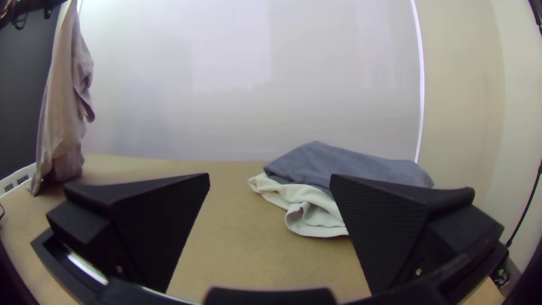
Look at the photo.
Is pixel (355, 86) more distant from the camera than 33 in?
no

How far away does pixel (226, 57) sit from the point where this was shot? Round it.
25 in

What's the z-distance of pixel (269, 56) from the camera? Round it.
24 in

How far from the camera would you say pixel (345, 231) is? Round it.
9 in

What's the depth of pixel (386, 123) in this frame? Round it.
25 in

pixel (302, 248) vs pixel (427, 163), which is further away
pixel (427, 163)

